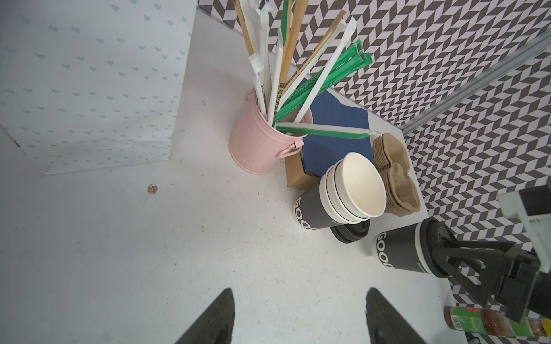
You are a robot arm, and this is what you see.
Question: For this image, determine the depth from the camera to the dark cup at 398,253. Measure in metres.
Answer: 0.313 metres.

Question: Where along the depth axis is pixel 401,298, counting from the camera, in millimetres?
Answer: 405 millimetres.

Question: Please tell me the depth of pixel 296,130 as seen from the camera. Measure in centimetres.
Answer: 28.6 centimetres.

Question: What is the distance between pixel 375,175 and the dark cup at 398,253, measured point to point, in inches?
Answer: 5.8 inches.

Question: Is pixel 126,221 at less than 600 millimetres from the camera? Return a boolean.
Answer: True

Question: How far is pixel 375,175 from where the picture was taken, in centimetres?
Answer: 27.8 centimetres.

